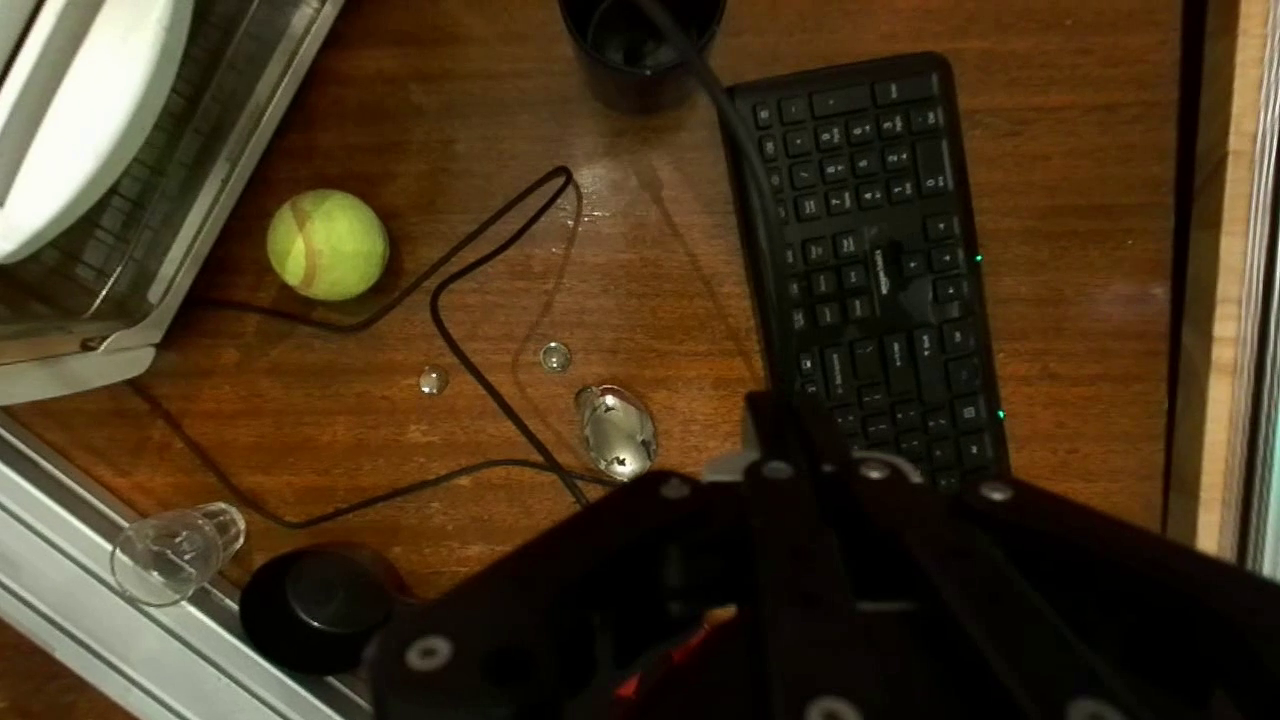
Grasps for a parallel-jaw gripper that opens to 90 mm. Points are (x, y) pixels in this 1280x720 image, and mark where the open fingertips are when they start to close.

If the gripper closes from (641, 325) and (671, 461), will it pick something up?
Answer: No

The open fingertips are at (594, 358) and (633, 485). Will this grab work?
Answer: Yes

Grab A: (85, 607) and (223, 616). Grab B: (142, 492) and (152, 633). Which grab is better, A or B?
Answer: B

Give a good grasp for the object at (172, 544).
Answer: [[116, 513], [190, 615]]

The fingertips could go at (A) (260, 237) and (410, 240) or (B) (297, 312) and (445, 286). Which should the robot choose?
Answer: A

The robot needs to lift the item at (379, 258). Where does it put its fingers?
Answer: [[330, 316], [341, 174]]

